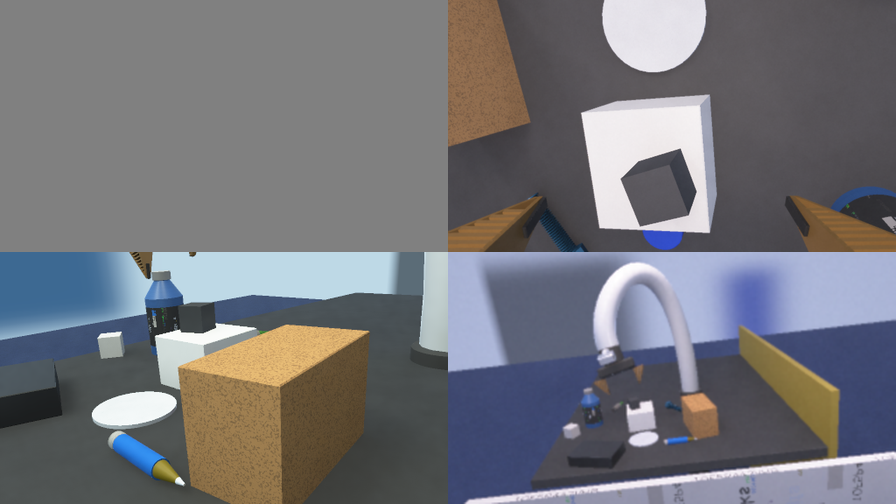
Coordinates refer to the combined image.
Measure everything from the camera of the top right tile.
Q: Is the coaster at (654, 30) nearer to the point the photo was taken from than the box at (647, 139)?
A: No
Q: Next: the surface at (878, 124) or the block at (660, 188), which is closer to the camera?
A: The block at (660, 188)
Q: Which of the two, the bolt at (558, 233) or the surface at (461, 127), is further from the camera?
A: The bolt at (558, 233)
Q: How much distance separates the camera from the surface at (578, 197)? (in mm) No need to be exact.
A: Approx. 303 mm
